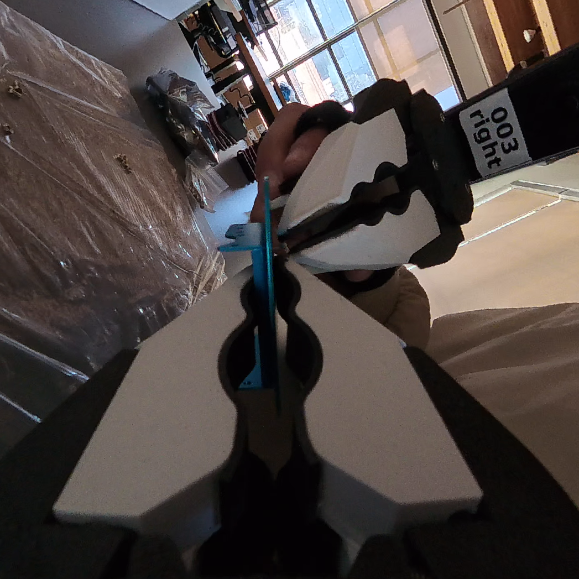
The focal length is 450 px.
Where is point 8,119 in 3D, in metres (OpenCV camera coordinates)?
(-0.116, -0.069, 0.182)

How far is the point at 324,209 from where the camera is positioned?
155 millimetres

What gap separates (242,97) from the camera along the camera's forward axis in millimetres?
4672

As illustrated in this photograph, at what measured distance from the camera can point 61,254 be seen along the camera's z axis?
0.578ft

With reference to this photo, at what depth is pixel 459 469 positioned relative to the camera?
70 mm

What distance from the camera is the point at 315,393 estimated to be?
0.083 metres

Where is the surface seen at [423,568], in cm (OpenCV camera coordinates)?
(1.8, 3.7, 5.8)

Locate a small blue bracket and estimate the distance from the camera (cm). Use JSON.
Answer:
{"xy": [239, 237], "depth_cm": 13.4}

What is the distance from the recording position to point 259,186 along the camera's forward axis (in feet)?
0.729

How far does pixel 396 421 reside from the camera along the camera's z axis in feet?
0.258

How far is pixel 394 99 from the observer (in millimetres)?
213
